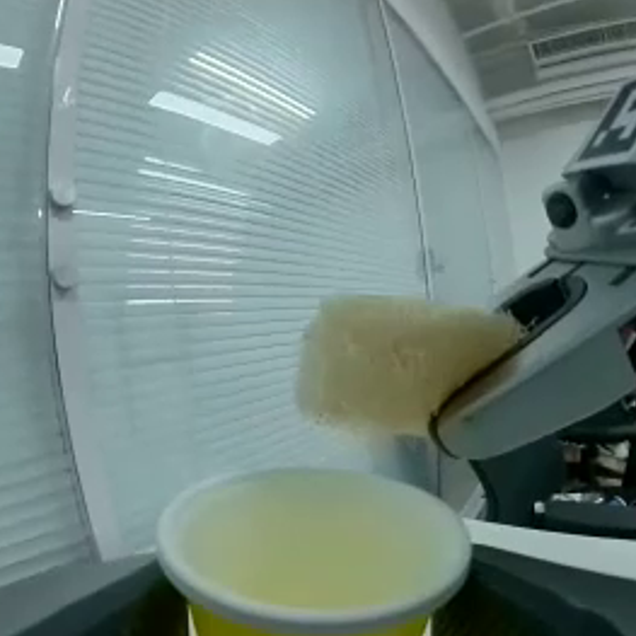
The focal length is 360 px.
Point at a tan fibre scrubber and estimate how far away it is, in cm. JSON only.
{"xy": [383, 361], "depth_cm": 11.4}
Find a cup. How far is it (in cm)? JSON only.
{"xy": [313, 627], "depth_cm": 6.4}
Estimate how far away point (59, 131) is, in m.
0.347
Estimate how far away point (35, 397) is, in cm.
35.1
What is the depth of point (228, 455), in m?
0.559
